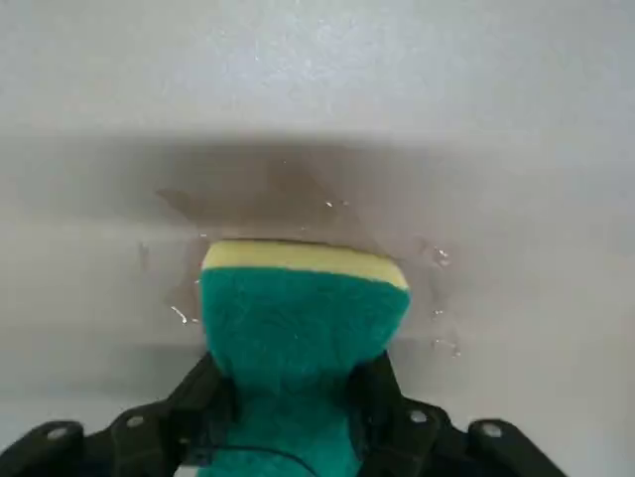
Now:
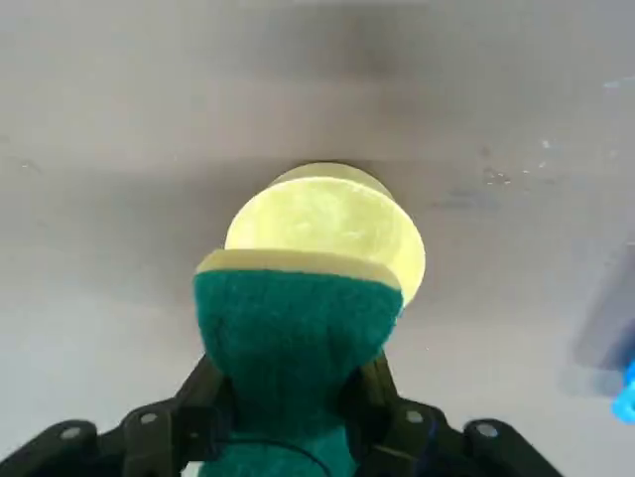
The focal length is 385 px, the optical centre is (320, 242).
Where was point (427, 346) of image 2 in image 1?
out of view
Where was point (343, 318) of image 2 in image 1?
moved
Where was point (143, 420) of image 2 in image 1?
on the gripper
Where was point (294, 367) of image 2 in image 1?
moved
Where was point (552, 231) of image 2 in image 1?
out of view
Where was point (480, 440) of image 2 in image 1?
on the gripper
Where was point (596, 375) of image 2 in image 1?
out of view
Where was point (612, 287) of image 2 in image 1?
out of view
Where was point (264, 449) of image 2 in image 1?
moved
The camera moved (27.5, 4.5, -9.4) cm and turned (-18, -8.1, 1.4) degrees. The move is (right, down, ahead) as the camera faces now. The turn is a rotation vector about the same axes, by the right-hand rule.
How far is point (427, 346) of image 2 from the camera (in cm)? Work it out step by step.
Match in image 1: out of view, so can't triangulate
Estimated depth ≈ 33.1 cm
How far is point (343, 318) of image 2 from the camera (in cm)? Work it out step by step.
Match in image 1: it moved, so can't triangulate
Estimated depth ≈ 11.4 cm
